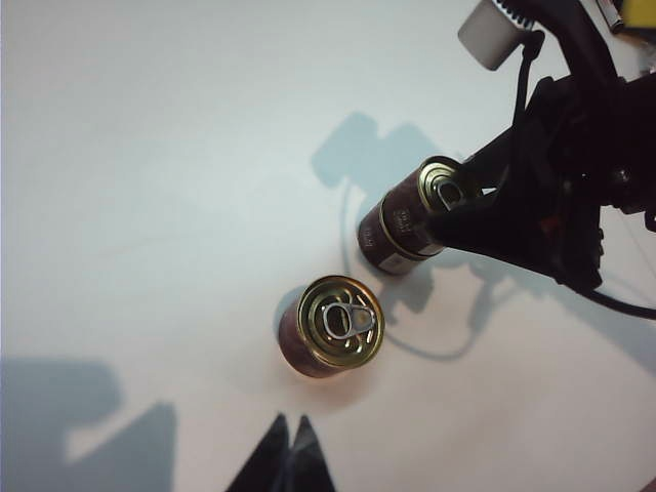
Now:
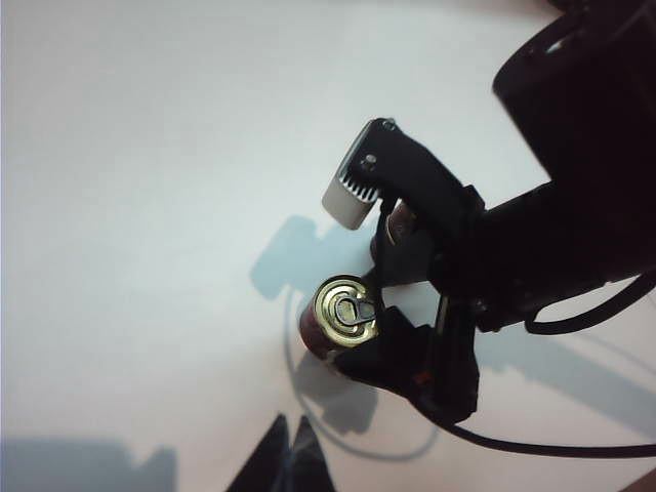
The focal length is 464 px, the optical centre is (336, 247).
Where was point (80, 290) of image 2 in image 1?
out of view
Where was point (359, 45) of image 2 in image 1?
out of view
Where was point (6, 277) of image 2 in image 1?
out of view
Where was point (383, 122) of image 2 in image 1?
moved
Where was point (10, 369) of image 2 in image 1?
out of view
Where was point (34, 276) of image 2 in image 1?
out of view
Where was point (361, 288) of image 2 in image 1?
moved
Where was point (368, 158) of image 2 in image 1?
moved
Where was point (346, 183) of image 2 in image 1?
moved
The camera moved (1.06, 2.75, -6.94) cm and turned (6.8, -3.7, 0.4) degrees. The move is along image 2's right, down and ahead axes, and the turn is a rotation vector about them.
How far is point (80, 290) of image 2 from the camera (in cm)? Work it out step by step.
In image 1: out of view, so can't triangulate
Depth by eye ≈ 30.3 cm
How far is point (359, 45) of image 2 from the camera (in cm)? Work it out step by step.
In image 1: out of view, so can't triangulate
Depth by eye ≈ 54.5 cm
